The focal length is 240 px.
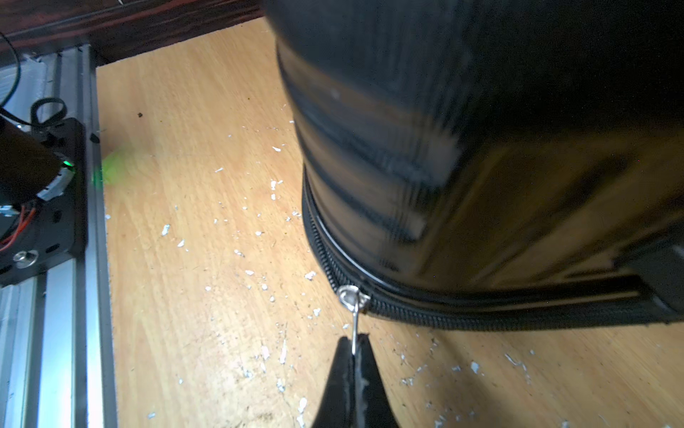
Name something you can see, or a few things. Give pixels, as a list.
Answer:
- zippers [481,318]

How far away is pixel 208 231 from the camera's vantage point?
0.754 ft

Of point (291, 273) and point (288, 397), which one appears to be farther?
point (291, 273)

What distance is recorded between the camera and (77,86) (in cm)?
34.9

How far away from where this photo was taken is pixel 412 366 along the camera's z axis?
17.0 cm

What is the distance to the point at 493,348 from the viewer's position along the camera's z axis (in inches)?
6.85

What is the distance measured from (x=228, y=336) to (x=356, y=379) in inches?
5.99

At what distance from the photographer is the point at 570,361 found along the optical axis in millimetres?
169

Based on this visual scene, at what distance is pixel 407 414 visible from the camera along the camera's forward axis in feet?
0.52

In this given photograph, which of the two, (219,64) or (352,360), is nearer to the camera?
(352,360)

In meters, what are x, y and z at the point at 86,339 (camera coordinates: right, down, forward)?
(-0.201, 0.092, 0.187)

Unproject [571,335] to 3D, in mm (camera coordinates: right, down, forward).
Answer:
(168, 84, 176)

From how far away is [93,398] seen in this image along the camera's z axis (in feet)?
0.55

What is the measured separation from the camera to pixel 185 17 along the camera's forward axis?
0.44 meters

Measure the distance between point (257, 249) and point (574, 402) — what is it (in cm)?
25.4

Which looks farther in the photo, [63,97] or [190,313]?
[63,97]

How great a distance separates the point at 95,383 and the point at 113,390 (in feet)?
0.05

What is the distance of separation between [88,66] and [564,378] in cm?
66.9
